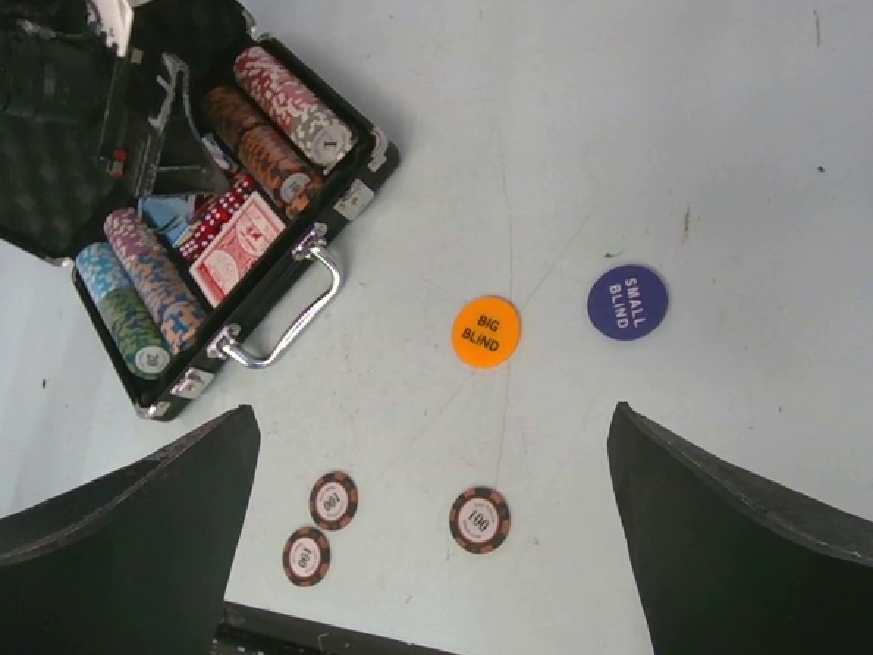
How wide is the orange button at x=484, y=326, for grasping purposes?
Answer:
4.6 centimeters
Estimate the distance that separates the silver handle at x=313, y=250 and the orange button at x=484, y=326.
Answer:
14.8 centimeters
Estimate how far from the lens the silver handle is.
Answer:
47.7 centimeters
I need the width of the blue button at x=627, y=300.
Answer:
4.7 centimeters
